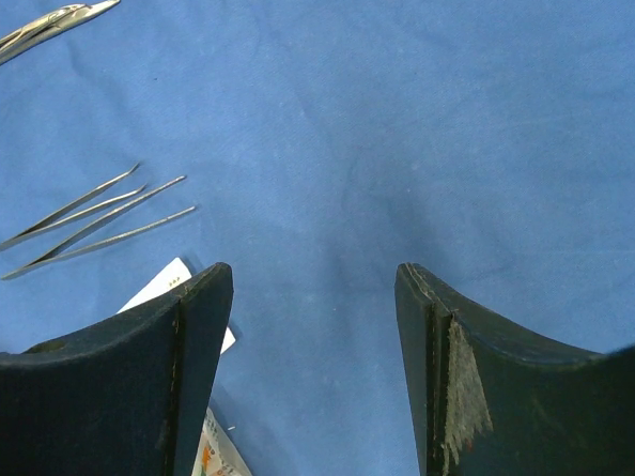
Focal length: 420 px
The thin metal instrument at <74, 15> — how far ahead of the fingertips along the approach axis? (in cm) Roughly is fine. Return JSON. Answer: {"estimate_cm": 19}
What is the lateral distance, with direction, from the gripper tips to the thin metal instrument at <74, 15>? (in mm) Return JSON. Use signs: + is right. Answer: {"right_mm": -152}
